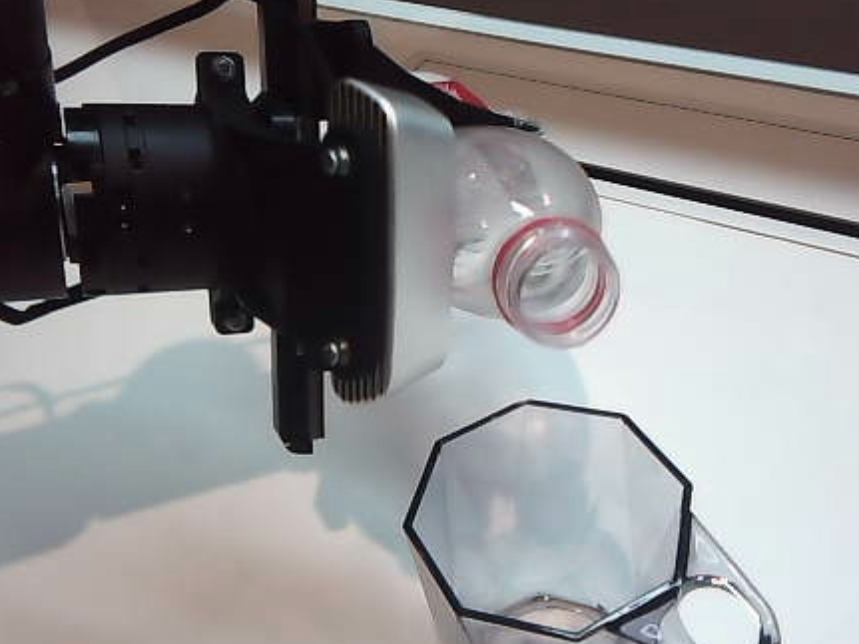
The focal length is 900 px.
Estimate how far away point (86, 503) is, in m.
0.399
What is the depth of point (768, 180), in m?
0.528
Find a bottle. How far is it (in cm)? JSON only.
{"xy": [535, 268], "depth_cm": 23.6}
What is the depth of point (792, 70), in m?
0.585
